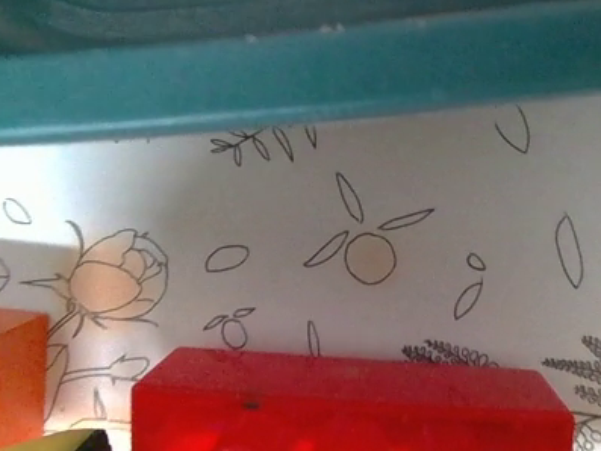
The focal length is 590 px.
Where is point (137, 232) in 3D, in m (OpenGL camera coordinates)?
(-0.029, -0.001, -0.110)

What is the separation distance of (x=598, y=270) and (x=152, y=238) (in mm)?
80

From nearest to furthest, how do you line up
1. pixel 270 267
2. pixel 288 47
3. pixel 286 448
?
pixel 288 47
pixel 286 448
pixel 270 267

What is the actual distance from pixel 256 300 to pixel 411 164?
0.037 metres

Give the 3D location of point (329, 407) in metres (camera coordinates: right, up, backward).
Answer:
(0.004, -0.026, -0.085)

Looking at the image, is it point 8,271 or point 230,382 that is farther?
point 8,271

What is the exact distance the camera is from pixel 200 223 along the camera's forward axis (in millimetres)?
108

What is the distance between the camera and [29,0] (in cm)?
10.6

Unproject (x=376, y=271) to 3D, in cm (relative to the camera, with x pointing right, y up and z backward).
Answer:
(1.4, -0.8, -10.4)

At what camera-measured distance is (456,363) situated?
99 millimetres

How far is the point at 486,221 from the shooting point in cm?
10.1

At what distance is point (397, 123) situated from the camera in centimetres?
10.1

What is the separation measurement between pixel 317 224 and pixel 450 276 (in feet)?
0.083

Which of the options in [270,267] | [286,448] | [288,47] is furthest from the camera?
[270,267]

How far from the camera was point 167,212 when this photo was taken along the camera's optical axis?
108mm

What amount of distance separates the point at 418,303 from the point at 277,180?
3.3 cm

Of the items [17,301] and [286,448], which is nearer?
[286,448]

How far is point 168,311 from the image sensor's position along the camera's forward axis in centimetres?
11.0

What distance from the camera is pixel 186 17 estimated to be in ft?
0.336

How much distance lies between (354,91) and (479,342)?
78 mm

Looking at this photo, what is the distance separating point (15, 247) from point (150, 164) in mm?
30

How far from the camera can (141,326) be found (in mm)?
111

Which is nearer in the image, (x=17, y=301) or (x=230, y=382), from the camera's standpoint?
(x=230, y=382)
